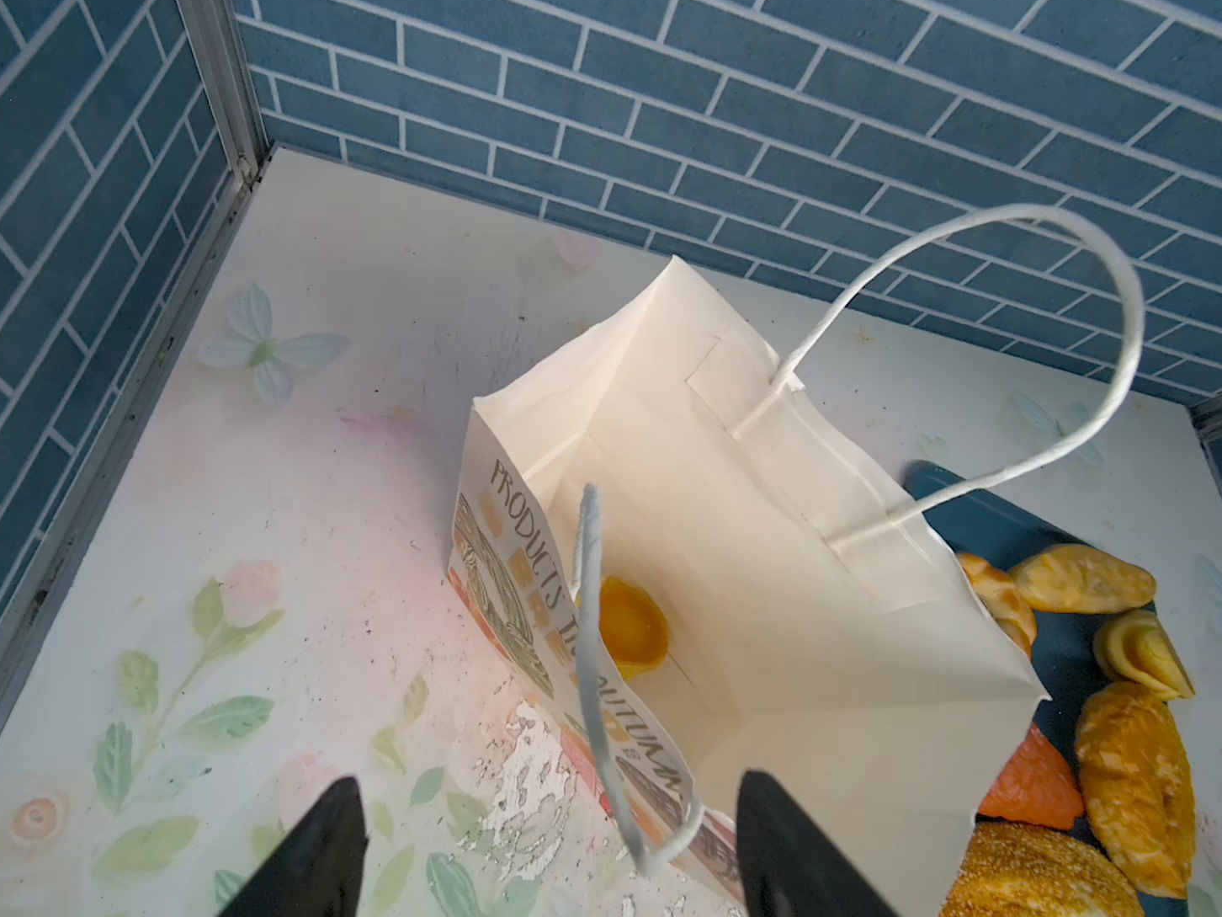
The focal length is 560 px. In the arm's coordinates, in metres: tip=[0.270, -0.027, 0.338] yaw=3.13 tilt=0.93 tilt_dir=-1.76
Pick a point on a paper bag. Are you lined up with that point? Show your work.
Paper bag: pixel (841, 675)
Going straight down, the gripper lands at: (430, 772)
Error right in the picture ≈ 0.181 m
Error up in the picture ≈ 0.039 m
Picture right, in the arm's axes = (cos(yaw), sin(yaw)) = (cos(3.13), sin(3.13)) = (-1.000, 0.012)
Picture up, in the arm's axes = (-sin(yaw), cos(yaw)) = (-0.012, -1.000)
Move = error right × picture right + error up × picture up = 0.181 × (-1.000, 0.012) + 0.039 × (-0.012, -1.000) = (-0.181, -0.037) m
Target = tip + move = (0.270, -0.027) + (-0.181, -0.037) = (0.089, -0.064) m
Distance to move = √((-0.181)² + (-0.037)²) = 0.185 m
Lined up (within 0.02 m)? 0.185 ≥ 0.02, so no
